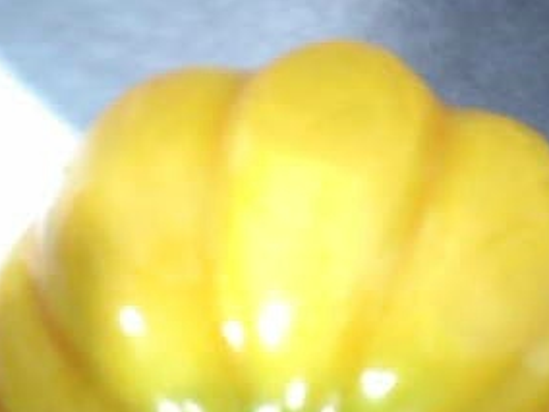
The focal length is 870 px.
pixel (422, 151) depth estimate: 83 mm
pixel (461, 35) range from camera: 181 mm
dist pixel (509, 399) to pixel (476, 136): 26 mm
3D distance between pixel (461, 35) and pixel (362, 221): 115 mm
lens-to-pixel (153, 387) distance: 77 mm
